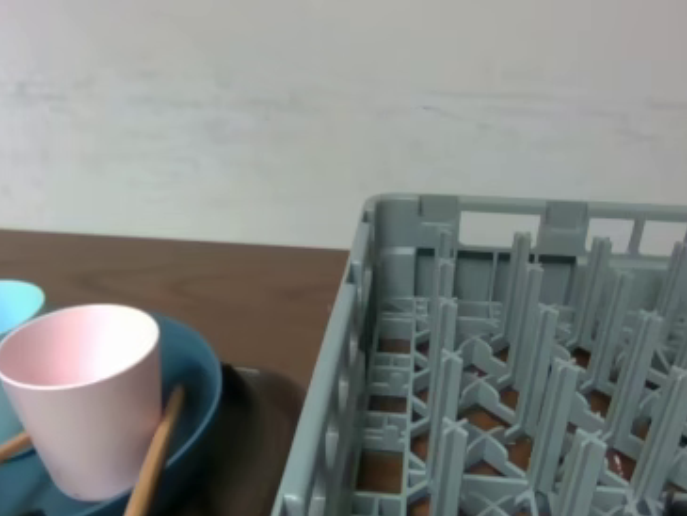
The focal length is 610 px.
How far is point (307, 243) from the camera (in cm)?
63.1
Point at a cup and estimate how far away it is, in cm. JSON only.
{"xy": [79, 358], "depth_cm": 32.8}
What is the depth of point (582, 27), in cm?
50.1
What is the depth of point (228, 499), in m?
0.329
